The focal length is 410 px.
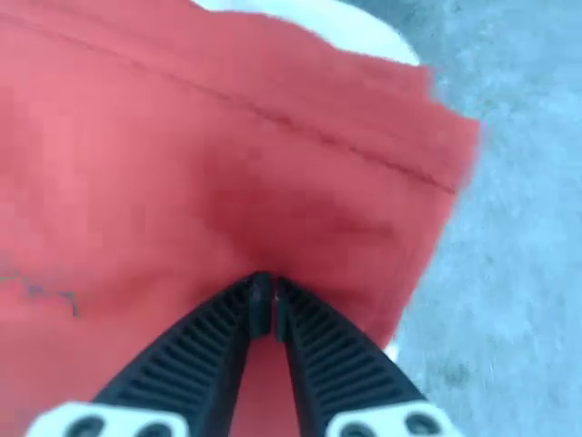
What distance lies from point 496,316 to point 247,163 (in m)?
0.147

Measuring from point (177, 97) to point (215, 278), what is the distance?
6.1cm

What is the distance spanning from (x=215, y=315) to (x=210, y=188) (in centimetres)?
4.7

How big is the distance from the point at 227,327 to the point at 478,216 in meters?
0.135

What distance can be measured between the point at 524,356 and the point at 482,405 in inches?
1.29

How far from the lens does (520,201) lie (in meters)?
0.189

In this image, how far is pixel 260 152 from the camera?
0.448ft

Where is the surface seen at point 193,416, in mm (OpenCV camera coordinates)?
(-18, 38, 78)

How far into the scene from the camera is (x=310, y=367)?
0.093 meters

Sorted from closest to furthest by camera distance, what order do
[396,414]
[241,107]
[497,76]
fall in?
1. [396,414]
2. [241,107]
3. [497,76]

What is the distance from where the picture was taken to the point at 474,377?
0.679 ft

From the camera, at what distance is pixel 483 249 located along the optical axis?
19.3cm

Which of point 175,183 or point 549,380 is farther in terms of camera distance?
point 549,380

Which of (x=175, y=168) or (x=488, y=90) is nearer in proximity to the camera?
(x=175, y=168)

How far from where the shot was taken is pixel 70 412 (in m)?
0.071

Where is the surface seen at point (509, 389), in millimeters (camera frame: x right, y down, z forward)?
(113, 88, 210)

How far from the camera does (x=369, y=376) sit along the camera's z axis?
0.090 metres

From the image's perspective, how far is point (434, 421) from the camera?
0.073 meters

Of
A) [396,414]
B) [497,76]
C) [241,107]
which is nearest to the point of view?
[396,414]

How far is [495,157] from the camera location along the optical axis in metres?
0.184

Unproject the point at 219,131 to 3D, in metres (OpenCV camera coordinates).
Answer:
(-0.022, -0.027, 0.136)

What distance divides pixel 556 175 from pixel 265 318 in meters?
0.151

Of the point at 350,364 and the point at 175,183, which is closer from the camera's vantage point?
the point at 350,364
